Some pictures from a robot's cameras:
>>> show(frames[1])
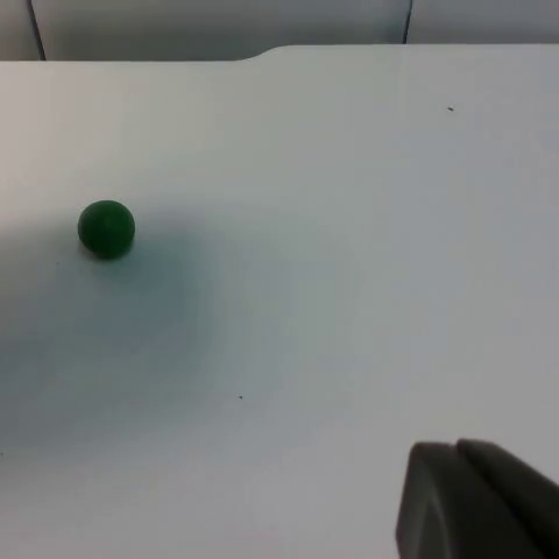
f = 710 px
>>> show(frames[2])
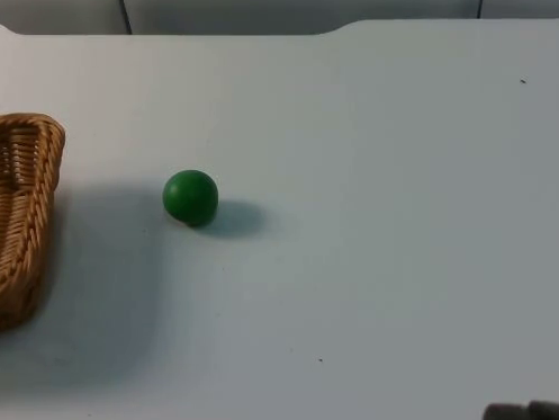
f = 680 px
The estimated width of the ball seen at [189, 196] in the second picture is 4 centimeters.
